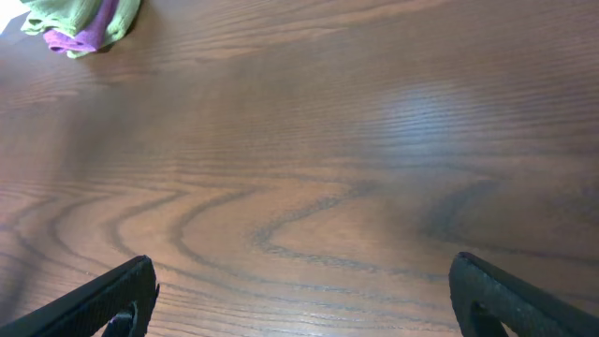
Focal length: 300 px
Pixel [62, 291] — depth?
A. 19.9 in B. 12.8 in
B
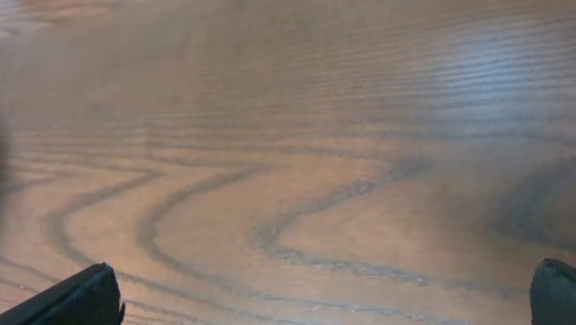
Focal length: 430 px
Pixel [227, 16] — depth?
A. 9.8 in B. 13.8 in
B
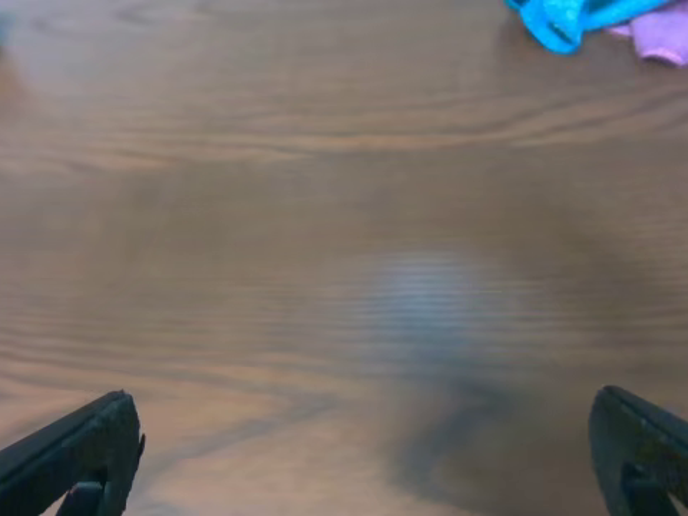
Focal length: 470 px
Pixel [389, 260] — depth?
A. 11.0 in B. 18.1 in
A
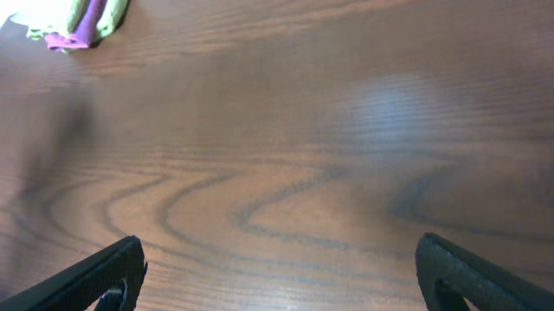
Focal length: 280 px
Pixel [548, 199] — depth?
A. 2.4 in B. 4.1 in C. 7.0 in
C
